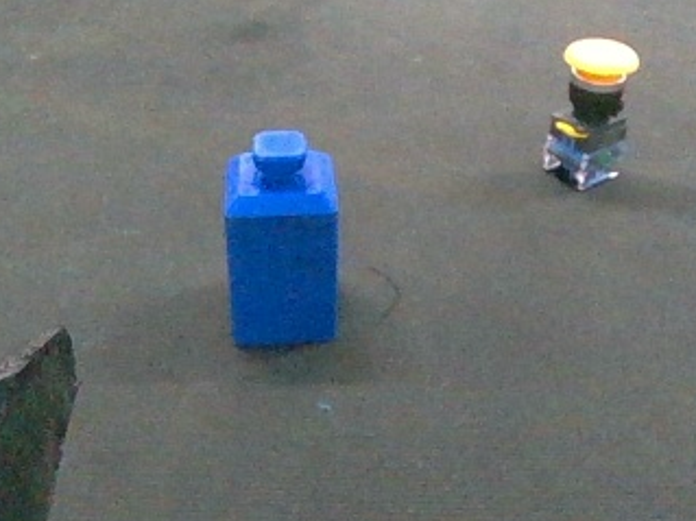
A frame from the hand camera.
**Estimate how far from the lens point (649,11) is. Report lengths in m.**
The camera is 0.759 metres from point (649,11).

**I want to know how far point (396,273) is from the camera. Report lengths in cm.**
Approximately 43.9 centimetres.

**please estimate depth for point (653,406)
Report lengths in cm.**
37.2 centimetres from the camera.

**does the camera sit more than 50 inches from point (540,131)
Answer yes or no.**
no

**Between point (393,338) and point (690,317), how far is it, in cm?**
roughly 14.2 centimetres

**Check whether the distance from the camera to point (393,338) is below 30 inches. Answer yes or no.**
yes

